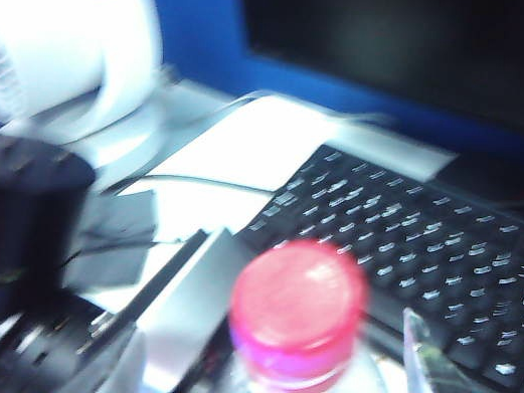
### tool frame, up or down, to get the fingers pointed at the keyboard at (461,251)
down

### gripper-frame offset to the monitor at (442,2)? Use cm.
8.3 right, 1.0 up and 23.6 forward

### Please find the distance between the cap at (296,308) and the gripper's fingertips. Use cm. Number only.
2.7

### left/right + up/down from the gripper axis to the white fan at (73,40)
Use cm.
23.4 left and 6.1 down

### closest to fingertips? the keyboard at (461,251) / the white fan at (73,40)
keyboard

